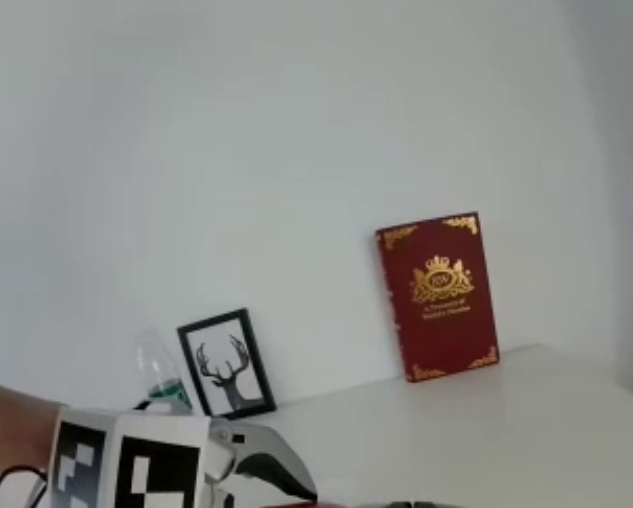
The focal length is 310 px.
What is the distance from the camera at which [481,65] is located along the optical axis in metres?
0.551

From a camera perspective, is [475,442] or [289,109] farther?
[289,109]

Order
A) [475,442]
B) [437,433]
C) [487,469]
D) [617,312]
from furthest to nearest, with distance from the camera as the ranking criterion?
[617,312] → [437,433] → [475,442] → [487,469]

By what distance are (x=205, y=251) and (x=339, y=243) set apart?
10.19 inches

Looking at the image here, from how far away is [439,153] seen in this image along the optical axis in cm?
55.9

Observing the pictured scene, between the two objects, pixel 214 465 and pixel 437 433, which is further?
pixel 437 433

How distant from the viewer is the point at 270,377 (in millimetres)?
601

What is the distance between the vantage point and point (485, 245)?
53.4 centimetres

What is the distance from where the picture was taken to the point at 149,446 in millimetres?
141

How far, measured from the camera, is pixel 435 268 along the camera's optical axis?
0.508 meters

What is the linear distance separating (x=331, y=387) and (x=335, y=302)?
0.167m

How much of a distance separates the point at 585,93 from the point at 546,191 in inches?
9.95

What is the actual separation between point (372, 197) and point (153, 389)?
505 mm

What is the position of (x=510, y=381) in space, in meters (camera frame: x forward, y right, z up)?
(0.391, 0.294, -0.187)

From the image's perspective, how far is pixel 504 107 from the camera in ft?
1.768

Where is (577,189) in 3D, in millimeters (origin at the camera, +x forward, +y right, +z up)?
(501, 492, 165)

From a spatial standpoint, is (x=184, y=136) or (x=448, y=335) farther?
(x=184, y=136)

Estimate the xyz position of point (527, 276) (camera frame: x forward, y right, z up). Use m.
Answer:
(0.513, 0.393, -0.024)

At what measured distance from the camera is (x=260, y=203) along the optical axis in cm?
62.3

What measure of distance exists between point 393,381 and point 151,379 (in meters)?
0.433

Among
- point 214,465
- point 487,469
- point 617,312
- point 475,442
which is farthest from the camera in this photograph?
point 617,312

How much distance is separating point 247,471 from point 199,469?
0.078 metres

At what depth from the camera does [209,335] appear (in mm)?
622
